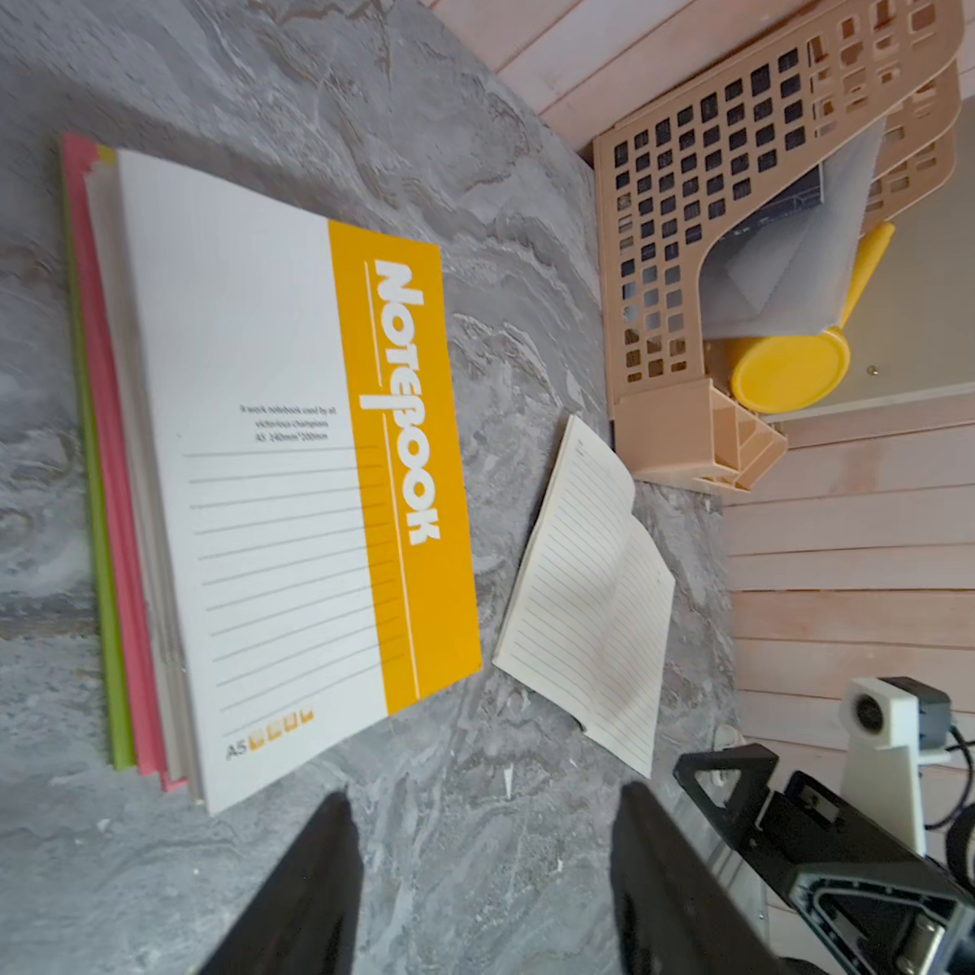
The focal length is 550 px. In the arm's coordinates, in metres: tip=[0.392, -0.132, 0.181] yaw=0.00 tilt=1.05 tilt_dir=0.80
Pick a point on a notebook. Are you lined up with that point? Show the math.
Notebook: pixel (266, 322)
Spot straight below the gripper: (171, 720)
Gap right in the image ≈ 0.012 m
Gap up in the image ≈ 0.132 m
Image right, in the arm's axes = (cos(yaw), sin(yaw)) = (cos(0.00), sin(0.00)) = (1.000, 0.000)
Image up, in the arm's axes = (-sin(yaw), cos(yaw)) = (0.000, 1.000)
Move = gap right × image right + gap up × image up = 0.012 × (1.000, 0.000) + 0.132 × (0.000, 1.000) = (0.012, 0.132) m
Target = tip + move = (0.392, -0.132) + (0.012, 0.132) = (0.404, 0.000) m
Length of the move = √(0.012² + 0.132²) = 0.133 m
Lined up (within 0.02 m)? 0.133 ≥ 0.02, so no
